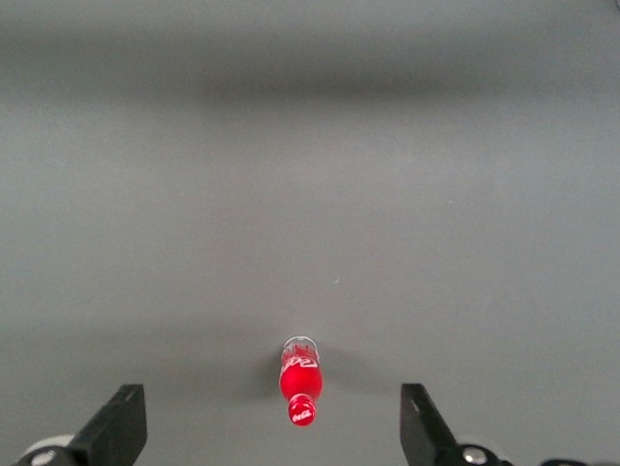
Question: What is the distance between the camera and the surface at [198, 118]?
Answer: About 611 millimeters

Question: Give a pixel on a small red bottle, and its distance along the optical axis in millimeters. If it isn't there, say unknown.
Answer: [302, 382], 533 millimeters

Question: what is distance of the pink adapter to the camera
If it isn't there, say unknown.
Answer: unknown

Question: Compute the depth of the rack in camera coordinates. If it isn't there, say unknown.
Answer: unknown

